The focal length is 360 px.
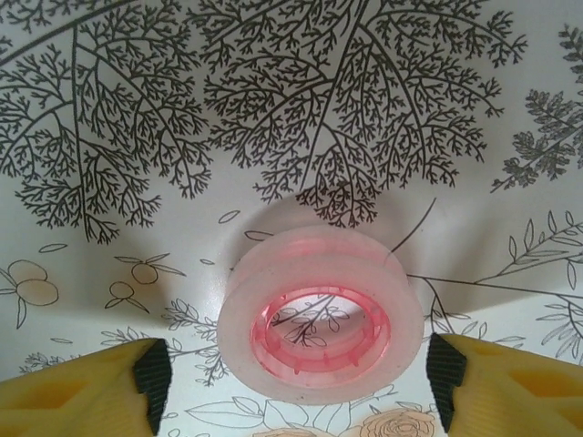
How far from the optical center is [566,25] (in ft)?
0.220

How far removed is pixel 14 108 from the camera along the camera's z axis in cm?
7.3

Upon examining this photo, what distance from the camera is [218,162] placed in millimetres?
79

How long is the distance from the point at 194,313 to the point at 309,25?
77 mm

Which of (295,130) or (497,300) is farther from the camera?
(497,300)

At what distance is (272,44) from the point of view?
6.8cm

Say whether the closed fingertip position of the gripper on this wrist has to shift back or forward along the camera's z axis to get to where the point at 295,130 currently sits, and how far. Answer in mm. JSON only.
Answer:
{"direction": "back", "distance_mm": 18}

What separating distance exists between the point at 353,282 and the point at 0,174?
0.083m

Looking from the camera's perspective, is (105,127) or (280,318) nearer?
(105,127)

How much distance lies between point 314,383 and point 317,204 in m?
0.049

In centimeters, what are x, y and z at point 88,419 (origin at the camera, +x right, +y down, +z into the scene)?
(-3.5, 3.4, 6.0)

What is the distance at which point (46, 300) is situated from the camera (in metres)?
0.096

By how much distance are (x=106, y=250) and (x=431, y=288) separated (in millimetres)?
85

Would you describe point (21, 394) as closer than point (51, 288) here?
Yes

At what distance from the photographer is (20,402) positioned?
0.206 feet

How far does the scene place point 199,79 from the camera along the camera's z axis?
7.1 centimetres

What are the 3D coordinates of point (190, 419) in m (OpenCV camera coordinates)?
(-0.035, 0.068, 0.120)

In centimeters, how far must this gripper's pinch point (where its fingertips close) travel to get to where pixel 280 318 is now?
1.1

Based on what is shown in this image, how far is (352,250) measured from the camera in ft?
0.269

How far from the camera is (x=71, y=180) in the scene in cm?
8.0

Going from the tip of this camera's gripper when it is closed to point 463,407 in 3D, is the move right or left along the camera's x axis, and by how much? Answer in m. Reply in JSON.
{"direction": "right", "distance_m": 0.036}

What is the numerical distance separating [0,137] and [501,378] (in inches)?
4.47

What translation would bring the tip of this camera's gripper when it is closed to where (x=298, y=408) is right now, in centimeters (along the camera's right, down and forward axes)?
(0.0, 2.8, 2.5)

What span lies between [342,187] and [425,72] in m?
0.029

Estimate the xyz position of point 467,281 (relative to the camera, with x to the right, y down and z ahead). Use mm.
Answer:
(46, 17, 94)
